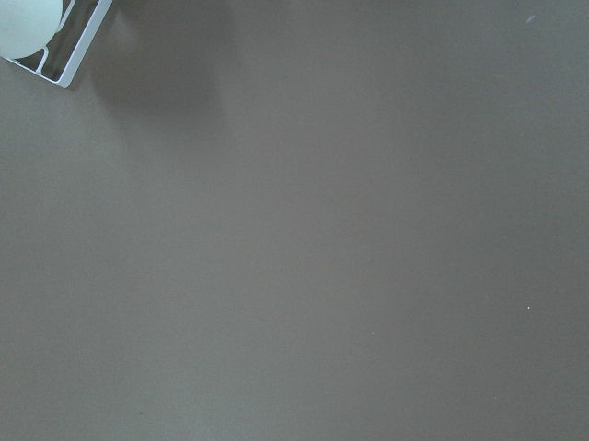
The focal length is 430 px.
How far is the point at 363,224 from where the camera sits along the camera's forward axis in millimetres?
378

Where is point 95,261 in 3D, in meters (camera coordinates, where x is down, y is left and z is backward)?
(0.036, 0.187, -0.400)

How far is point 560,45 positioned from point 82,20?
0.435 meters

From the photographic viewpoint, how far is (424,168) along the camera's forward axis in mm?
374

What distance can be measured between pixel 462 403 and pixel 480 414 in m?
0.018

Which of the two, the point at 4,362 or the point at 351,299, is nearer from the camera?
the point at 351,299

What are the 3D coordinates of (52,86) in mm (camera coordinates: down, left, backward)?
(-131, 232, -409)

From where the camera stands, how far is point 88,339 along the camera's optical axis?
1.308 ft

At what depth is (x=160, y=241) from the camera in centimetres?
39.5

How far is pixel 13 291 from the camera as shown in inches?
16.02

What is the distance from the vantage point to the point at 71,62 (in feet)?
1.312

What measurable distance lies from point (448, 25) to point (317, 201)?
19.3cm

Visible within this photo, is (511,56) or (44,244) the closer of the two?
(511,56)

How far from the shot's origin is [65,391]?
39.9 centimetres

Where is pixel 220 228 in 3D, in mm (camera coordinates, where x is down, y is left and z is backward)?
(5, 68, -390)

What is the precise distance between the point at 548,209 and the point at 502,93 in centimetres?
10.7

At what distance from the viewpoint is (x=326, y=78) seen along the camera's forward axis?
0.384 meters

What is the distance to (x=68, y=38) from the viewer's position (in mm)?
407

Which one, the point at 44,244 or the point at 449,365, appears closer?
the point at 449,365

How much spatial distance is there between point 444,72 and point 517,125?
0.077 meters

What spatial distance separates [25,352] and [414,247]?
1.231ft
